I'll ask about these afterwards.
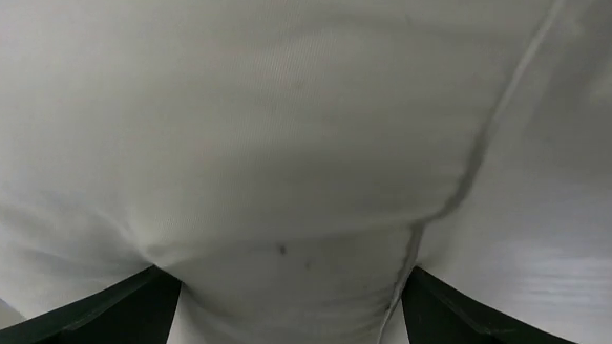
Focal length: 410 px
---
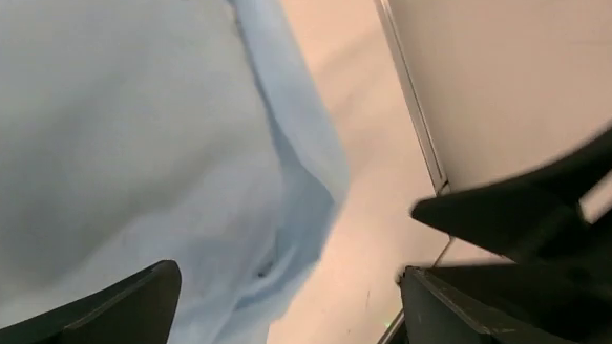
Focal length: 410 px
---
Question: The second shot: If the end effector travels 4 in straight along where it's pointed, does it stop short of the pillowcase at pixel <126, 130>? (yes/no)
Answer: yes

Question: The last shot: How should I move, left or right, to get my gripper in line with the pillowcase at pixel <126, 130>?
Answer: left

